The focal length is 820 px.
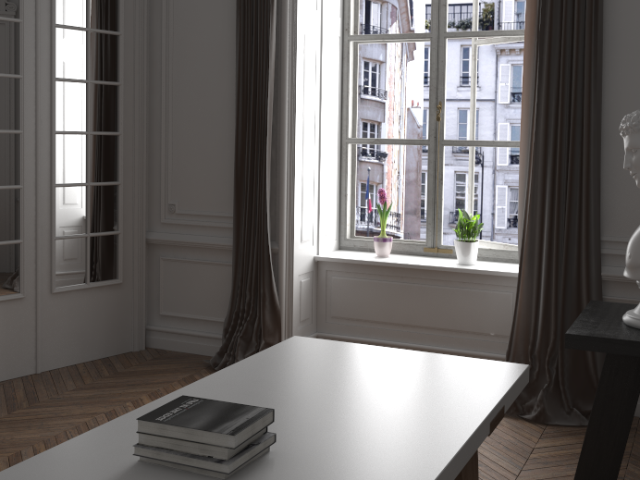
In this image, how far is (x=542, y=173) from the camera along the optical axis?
445 centimetres

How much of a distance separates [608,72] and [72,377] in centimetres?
367

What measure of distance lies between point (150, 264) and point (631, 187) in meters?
3.30

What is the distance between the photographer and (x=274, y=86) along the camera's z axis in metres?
5.31

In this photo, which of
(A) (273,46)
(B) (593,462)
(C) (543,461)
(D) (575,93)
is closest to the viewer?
(B) (593,462)

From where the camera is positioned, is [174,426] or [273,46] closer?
[174,426]

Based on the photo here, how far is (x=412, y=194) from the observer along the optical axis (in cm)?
859

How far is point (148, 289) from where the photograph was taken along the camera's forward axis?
592 cm

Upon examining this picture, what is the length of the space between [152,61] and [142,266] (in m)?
1.43

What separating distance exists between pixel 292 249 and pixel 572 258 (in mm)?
1816

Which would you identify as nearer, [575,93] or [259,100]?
[575,93]

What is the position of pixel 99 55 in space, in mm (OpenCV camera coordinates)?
(-1442, -1213, 5370)

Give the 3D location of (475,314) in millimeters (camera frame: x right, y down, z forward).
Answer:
(1000, 478, 5239)

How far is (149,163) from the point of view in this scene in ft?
19.1

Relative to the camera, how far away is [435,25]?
5456 millimetres

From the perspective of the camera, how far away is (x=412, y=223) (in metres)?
8.63

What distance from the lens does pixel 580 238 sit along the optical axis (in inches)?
176

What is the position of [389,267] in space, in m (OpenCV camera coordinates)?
(0.47, 0.18, 5.47)

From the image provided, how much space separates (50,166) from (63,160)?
0.32 feet

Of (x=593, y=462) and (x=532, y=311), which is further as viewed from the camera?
(x=532, y=311)

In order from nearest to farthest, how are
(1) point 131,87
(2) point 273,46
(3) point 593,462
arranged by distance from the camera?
(3) point 593,462 → (2) point 273,46 → (1) point 131,87

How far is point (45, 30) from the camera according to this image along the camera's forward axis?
507 centimetres

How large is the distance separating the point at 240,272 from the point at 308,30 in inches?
65.2
